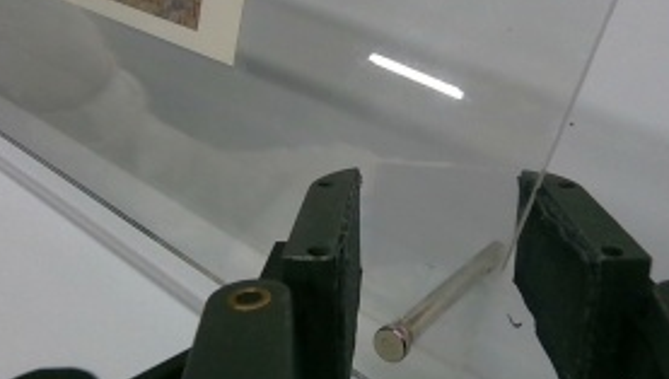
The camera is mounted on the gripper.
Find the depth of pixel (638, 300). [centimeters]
Approximately 6.9 centimeters
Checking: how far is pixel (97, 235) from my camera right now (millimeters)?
Approximately 194 millimeters
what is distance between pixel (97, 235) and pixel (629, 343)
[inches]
Approximately 6.9 inches
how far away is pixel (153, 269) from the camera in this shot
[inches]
Approximately 7.2 inches
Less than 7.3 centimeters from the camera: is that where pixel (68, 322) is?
No
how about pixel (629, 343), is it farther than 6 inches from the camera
No
